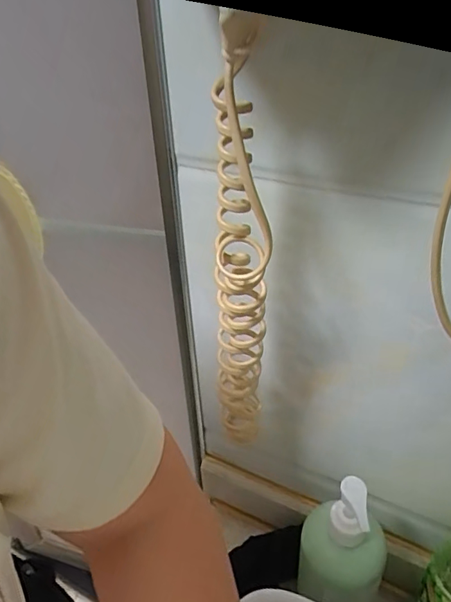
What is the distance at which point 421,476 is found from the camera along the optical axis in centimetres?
40.5

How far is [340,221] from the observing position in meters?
0.31

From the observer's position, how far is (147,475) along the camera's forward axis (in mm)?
255

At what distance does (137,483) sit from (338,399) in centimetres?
20.7

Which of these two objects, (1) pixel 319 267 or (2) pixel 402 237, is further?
(1) pixel 319 267

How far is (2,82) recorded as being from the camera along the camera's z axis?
51.9 cm

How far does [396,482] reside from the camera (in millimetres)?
421

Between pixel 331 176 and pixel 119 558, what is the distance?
255mm

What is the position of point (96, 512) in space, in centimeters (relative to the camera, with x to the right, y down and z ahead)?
(-6.6, 10.7, 24.4)

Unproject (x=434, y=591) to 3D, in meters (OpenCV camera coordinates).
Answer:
(0.157, 0.218, 0.361)

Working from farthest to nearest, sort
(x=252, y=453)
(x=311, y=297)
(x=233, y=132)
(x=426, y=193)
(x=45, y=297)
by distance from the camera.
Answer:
(x=252, y=453) → (x=311, y=297) → (x=426, y=193) → (x=233, y=132) → (x=45, y=297)

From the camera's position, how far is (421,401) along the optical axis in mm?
368

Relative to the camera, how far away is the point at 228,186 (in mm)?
272

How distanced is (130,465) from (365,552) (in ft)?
0.82

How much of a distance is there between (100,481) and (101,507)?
0.59 inches

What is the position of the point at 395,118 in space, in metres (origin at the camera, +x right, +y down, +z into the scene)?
(0.077, -0.082, 0.217)

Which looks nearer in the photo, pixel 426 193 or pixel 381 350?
pixel 426 193

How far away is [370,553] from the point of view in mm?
398

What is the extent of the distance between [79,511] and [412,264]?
0.24 m

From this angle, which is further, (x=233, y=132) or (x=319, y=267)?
(x=319, y=267)

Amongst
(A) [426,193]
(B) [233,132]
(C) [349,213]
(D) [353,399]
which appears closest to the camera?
(B) [233,132]

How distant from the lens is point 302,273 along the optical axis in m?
0.34

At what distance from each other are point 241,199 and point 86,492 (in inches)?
6.99
